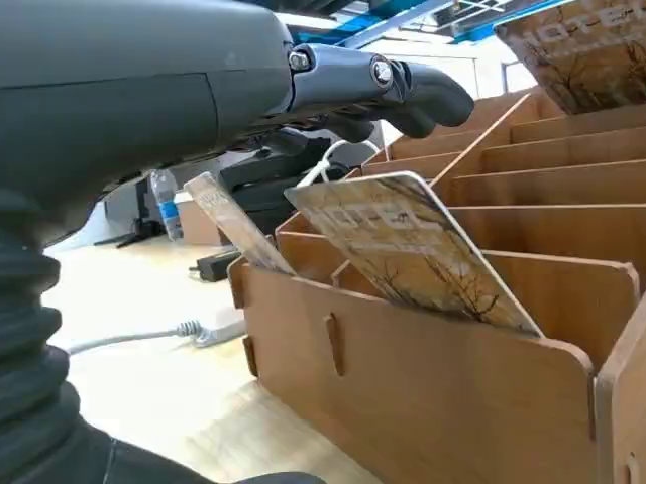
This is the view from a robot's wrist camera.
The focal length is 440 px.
> Report the depth value at the spot at x=508, y=462. I need it in centimeters.
9.5 cm
> The spot at x=447, y=420 is how far from the camera? I need it in centimeters.
10.9 cm
> Find a patterned hotel card. Give the pixel, then the depth in centimeters. Answer can't see it if you can't see it.
x=410, y=253, 9.1 cm
